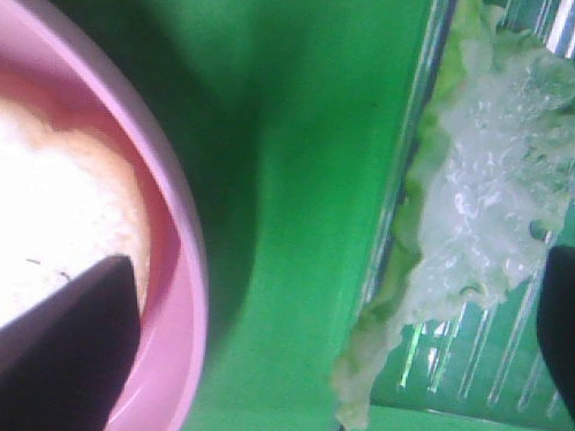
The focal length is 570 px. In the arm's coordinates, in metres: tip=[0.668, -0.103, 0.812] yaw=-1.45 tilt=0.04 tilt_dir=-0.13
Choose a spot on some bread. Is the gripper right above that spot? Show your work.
Bread: at (53, 196)
Going straight down, the gripper lands at: (328, 183)
Error right in the image: about -0.072 m
Error up in the image: about 0.006 m (measured in the arm's xy plane; from this camera angle, the point appears below the landing spot)
Image right, in the arm's axes = (cos(yaw), sin(yaw)) = (cos(-1.45), sin(-1.45)) = (0.121, -0.993)
Image up, in the arm's axes = (-sin(yaw), cos(yaw)) = (0.993, 0.121)
Move = error right * image right + error up * image up = -0.072 * (0.121, -0.993) + 0.006 * (0.993, 0.121) = (-0.003, 0.072) m
Target = tip + move = (0.668, -0.103) + (-0.003, 0.072) = (0.665, -0.031) m
Length of the move = sqrt((-0.003)^2 + 0.072^2) = 0.072 m
Lined up (within 0.02 m)? 0.072 >= 0.02, so no
